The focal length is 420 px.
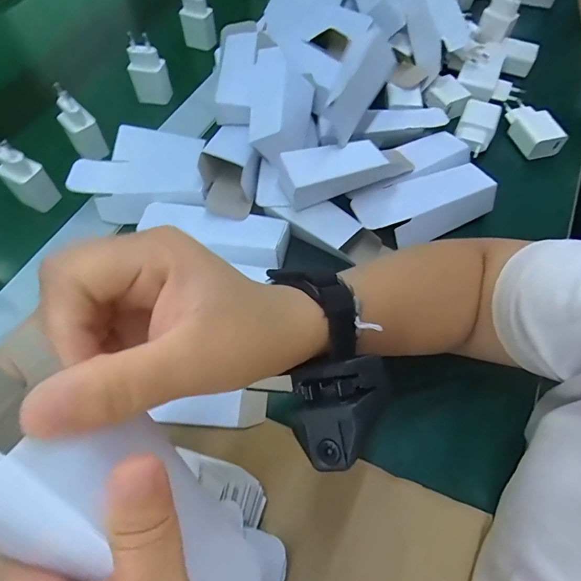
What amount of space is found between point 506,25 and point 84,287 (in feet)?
2.053

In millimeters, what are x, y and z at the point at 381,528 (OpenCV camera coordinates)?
(63, 164, 291)

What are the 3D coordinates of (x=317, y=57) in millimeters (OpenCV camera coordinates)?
(28, -246, 440)

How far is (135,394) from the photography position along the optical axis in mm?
131

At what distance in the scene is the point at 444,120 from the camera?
17.14 inches

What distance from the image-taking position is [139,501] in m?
0.131

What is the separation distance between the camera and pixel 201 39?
0.582m

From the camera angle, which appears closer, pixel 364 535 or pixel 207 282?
pixel 207 282

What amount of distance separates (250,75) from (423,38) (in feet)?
0.785

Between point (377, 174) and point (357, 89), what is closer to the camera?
point (377, 174)

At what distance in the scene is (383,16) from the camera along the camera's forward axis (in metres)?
0.510

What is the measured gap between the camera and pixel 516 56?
1.746ft

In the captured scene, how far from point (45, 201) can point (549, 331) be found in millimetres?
469

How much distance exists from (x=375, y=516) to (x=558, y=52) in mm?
563

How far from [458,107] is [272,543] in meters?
0.479

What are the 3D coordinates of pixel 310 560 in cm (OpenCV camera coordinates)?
(1.3, 18.2, 28.3)

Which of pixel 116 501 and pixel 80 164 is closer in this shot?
pixel 116 501

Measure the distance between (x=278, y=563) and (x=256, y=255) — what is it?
8.82 inches

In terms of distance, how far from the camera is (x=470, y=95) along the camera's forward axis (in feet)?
1.587

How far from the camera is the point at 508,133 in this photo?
47.3cm

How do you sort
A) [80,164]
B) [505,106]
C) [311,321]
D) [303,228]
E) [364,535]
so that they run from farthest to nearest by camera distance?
[505,106], [80,164], [303,228], [364,535], [311,321]

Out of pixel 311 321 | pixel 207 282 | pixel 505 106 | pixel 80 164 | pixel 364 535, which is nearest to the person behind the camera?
pixel 207 282

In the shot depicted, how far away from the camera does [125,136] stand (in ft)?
1.426
